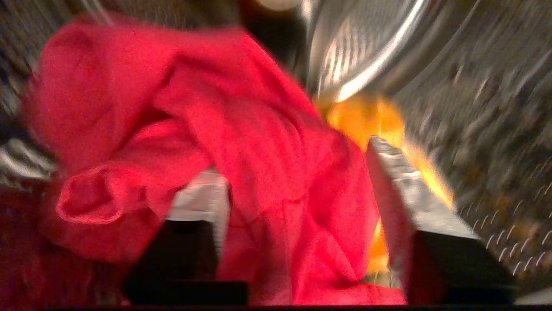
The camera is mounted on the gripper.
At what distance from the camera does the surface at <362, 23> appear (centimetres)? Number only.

41.6

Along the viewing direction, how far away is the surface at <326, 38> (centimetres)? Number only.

40.4

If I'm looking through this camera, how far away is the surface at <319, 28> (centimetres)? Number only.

41.0

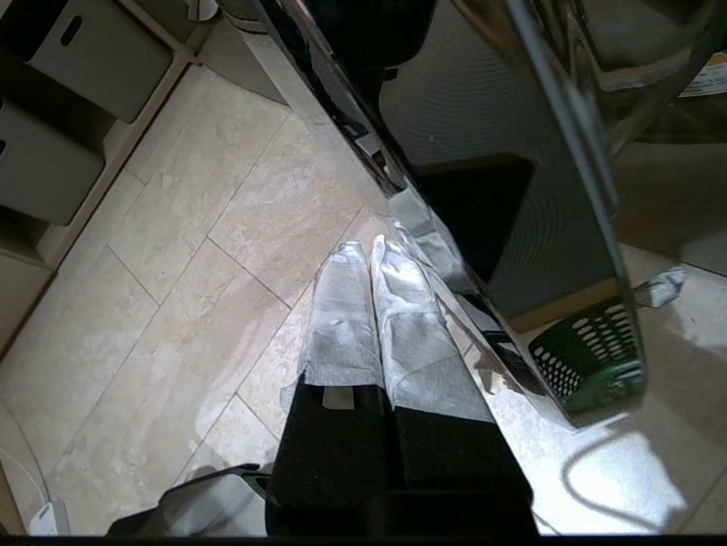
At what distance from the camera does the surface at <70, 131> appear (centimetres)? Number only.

146.5

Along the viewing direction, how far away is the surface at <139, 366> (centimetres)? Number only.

115.0

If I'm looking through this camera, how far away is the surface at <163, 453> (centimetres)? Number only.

102.8

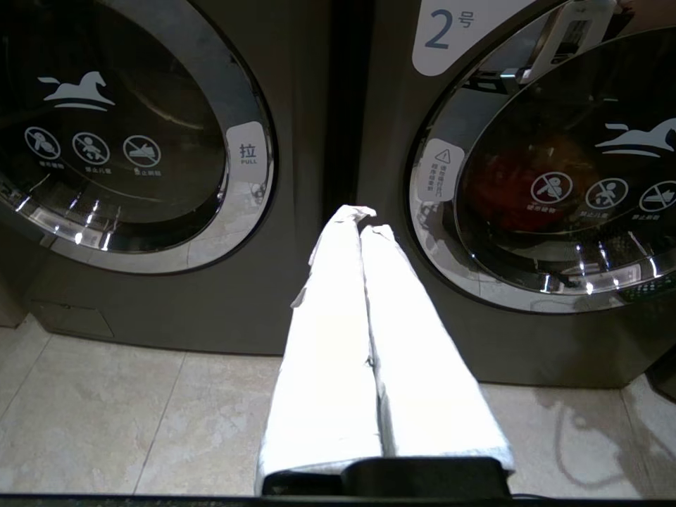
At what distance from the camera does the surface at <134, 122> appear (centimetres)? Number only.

64.3

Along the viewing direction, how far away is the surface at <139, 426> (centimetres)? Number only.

97.8

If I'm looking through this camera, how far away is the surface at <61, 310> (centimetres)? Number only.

100.2

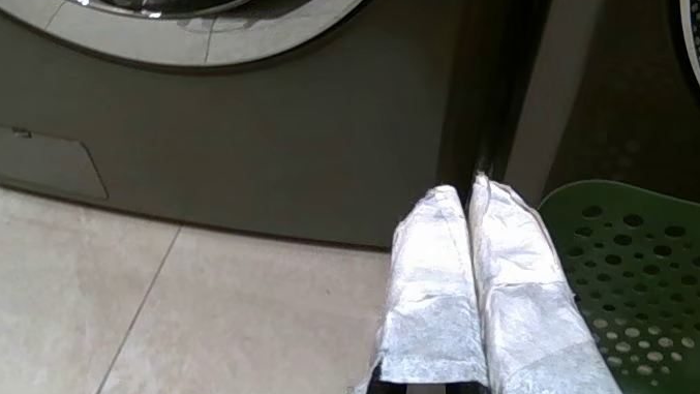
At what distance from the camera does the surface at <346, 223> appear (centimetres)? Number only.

86.0

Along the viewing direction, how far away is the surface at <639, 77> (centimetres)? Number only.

56.4

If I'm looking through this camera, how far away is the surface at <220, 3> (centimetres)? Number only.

62.5

